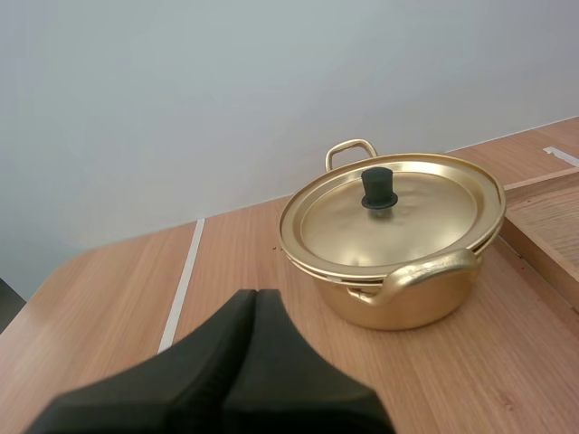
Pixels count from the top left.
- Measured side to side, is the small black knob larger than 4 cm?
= No.
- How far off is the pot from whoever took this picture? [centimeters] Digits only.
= 19.1
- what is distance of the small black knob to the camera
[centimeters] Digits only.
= 25.9
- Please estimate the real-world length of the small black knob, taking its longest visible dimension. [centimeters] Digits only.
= 3.2
